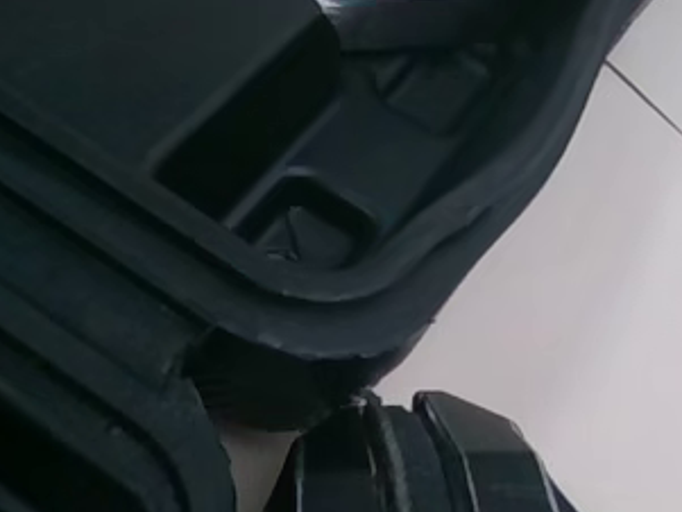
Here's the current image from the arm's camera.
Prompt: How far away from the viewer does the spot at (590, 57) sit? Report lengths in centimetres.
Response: 11.1 centimetres

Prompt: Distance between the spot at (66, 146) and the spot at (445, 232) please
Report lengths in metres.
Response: 0.038 metres

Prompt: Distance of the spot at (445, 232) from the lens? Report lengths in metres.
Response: 0.092 metres

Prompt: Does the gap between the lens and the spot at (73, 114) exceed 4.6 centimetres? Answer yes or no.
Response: yes

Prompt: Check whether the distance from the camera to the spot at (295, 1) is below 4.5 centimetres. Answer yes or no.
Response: no

